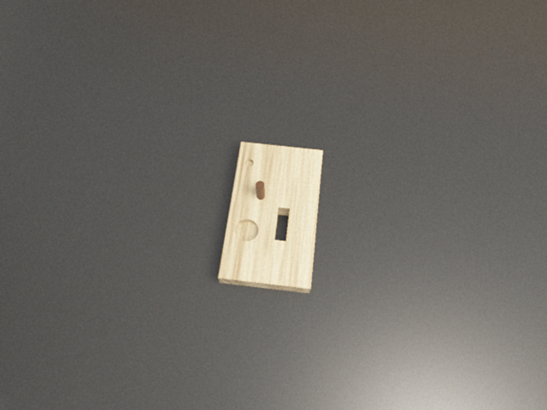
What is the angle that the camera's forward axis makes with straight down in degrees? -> 23°
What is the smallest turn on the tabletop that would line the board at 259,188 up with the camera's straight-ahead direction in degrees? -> 6°
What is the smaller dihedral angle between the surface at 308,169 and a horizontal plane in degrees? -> 0°
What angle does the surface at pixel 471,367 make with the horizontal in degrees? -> 0°
